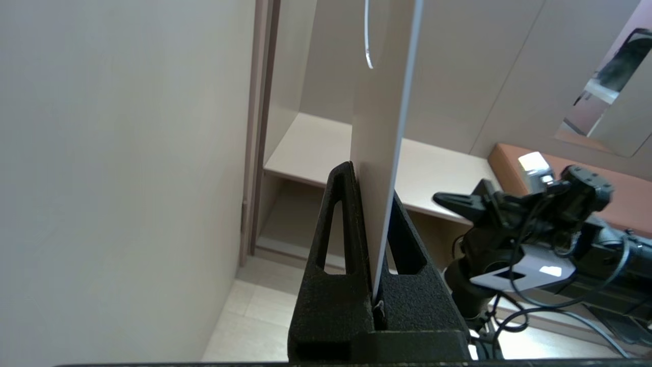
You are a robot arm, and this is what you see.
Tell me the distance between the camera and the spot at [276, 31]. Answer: 81.7 centimeters.
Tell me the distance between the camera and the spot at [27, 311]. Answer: 31.6 centimeters.
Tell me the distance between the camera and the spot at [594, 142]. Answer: 137.0 centimeters.
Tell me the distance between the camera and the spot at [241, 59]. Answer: 71.8 centimeters.
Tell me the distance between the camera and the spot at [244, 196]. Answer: 100.1 centimeters.
